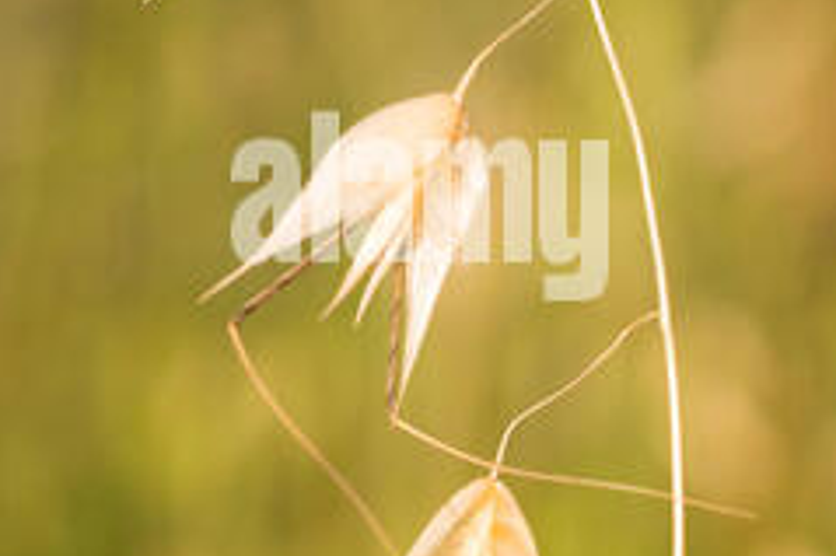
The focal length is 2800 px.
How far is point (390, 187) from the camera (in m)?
0.245
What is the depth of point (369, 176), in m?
0.243
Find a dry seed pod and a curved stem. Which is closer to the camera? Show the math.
Dry seed pod: pixel (393, 204), depth ~ 24.5 cm
Curved stem: pixel (655, 246), depth ~ 22.0 cm
Comparison: 22.0 < 24.5
Answer: curved stem
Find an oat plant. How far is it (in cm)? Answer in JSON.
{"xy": [421, 257], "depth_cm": 24.6}
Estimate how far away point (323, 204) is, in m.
0.239
